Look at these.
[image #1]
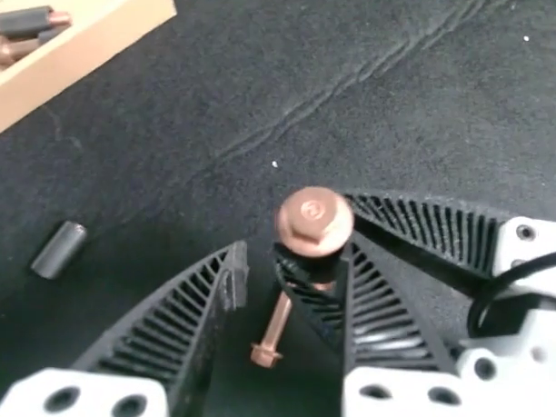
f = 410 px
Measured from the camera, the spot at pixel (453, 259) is 12.9 cm away.
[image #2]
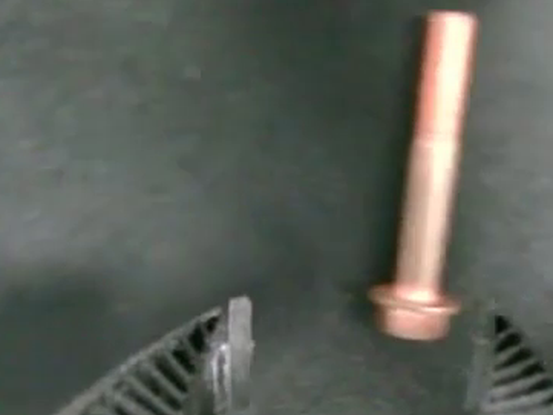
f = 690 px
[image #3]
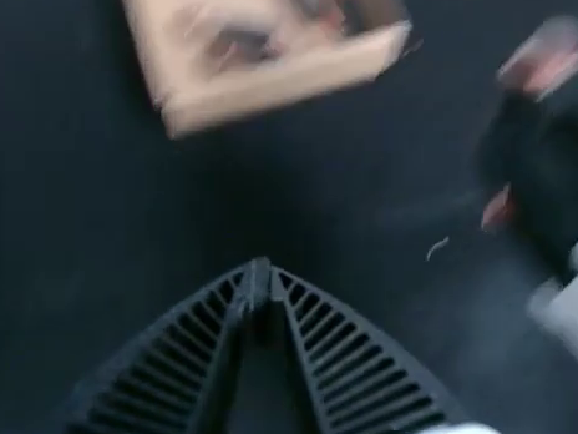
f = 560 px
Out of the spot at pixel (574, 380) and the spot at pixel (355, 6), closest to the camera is the spot at pixel (574, 380).
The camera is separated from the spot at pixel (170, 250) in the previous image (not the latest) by 17.9 cm.
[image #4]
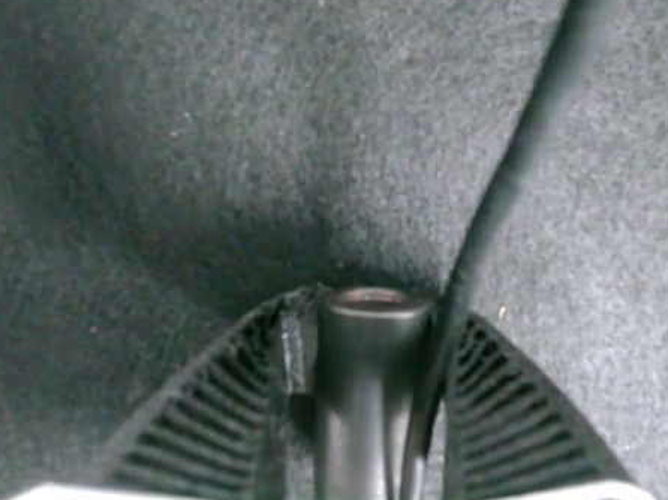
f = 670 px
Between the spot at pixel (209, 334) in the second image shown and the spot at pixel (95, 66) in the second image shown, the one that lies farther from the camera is the spot at pixel (95, 66) in the second image shown.
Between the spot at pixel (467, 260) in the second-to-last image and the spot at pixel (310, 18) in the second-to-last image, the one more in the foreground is the spot at pixel (467, 260) in the second-to-last image.
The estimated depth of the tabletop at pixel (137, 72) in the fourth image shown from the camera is 11.7 cm.
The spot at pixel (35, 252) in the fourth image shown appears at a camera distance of 12.5 cm.
